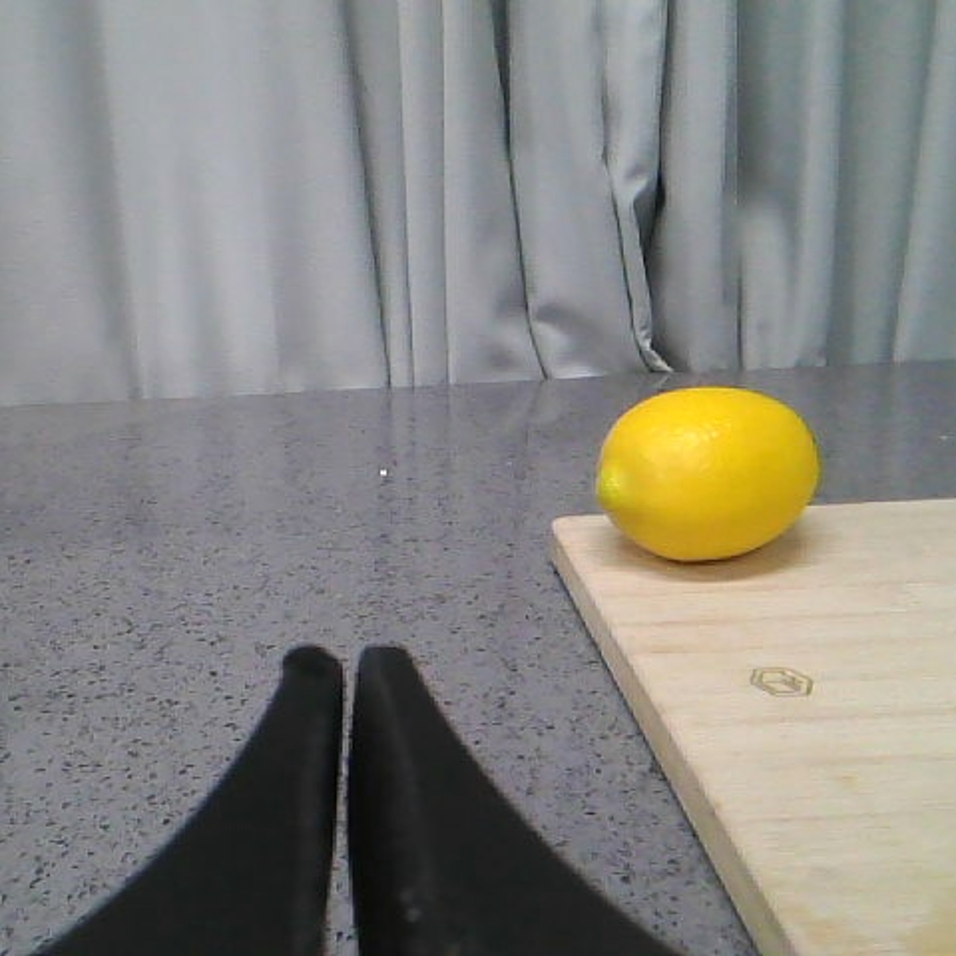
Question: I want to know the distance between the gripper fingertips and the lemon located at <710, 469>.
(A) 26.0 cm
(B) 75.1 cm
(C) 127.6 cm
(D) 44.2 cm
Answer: A

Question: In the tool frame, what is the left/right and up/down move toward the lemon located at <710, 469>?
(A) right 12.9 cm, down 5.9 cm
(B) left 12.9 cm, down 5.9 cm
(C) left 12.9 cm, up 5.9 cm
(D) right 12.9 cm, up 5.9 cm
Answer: A

